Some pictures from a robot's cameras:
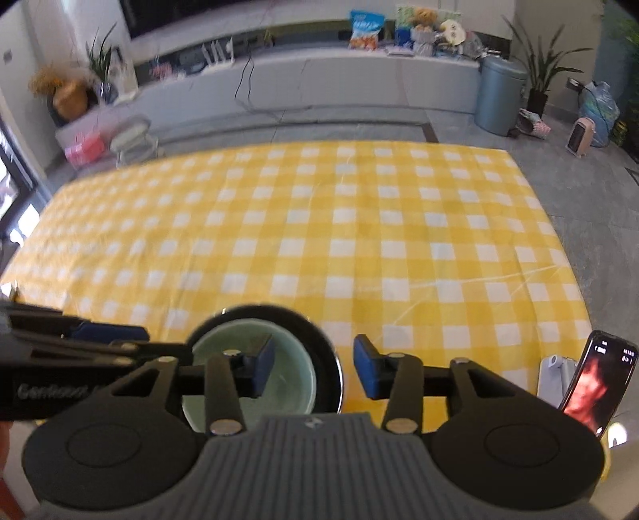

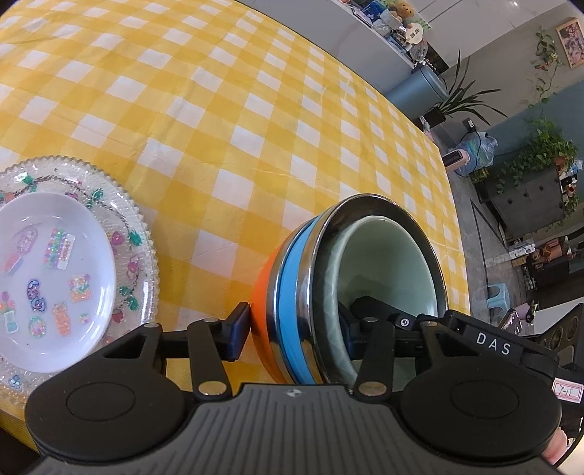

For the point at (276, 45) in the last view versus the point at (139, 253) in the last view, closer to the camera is the point at (139, 253) in the last view.
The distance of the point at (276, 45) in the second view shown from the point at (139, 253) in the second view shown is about 35 centimeters.
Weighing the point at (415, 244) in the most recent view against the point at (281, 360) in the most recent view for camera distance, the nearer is the point at (281, 360) in the most recent view.
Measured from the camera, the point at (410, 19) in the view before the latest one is 117 centimeters away.
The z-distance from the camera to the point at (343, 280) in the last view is 18 centimeters.
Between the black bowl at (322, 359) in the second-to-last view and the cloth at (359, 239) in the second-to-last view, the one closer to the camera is the black bowl.
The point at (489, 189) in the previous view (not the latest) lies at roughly 41 centimeters from the camera.
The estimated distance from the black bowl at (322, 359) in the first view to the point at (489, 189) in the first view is 40 centimeters.
